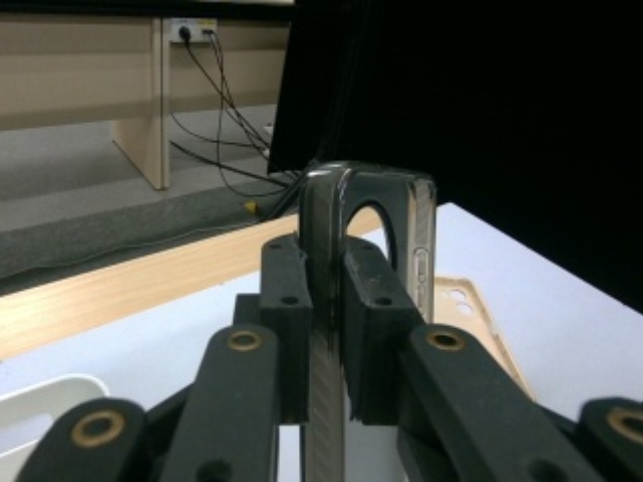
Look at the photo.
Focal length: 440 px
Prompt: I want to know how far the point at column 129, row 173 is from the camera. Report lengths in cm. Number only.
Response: 183.5

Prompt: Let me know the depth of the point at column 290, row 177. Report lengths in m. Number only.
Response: 1.906

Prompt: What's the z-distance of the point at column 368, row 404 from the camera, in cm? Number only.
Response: 8.2

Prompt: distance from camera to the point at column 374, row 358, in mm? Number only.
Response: 80

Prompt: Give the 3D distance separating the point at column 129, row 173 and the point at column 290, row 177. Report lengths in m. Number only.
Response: 0.703

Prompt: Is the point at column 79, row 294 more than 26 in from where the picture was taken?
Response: No

